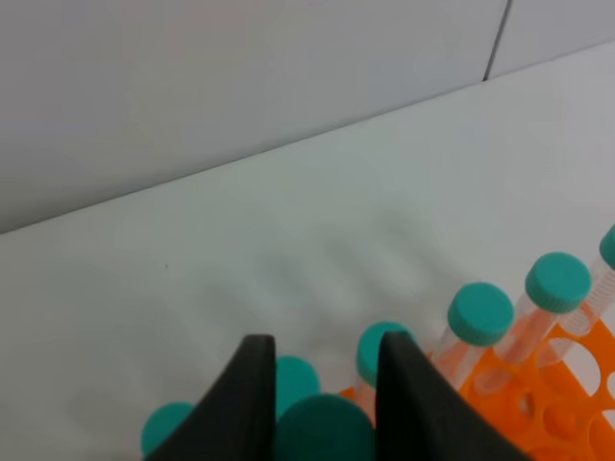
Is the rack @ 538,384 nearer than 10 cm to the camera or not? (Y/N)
N.

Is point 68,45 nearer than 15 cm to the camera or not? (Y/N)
N.

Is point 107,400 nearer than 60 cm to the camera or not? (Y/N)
Y.

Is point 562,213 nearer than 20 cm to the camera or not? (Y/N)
N.

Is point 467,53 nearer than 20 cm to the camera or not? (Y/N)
N.

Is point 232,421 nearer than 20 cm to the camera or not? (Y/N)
Y.

